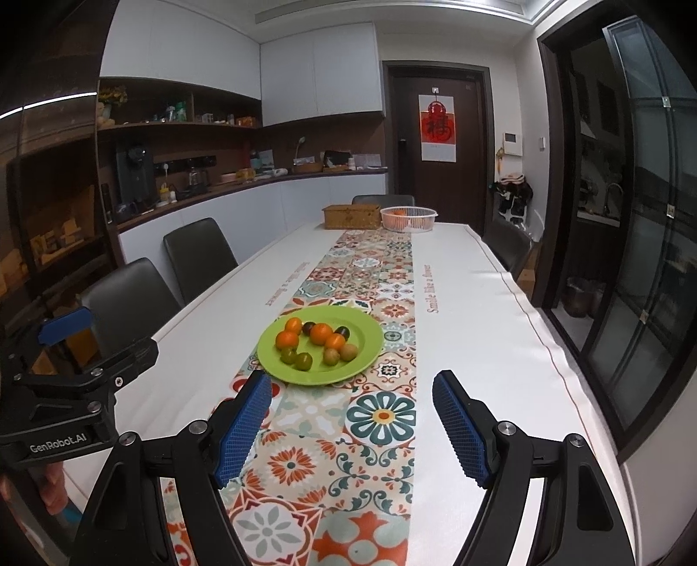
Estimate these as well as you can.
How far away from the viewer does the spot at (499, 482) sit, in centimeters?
The camera is 5.3 centimeters from the spot at (499, 482).
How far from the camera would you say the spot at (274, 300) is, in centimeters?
64.3 centimeters from the camera.
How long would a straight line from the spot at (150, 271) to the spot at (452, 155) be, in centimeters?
About 250.3 centimeters, straight-line.
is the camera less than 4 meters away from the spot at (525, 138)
yes
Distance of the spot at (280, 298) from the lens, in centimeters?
The camera is 65.2 centimeters from the spot at (280, 298).
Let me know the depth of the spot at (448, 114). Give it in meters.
Somewhere near 1.952 meters.
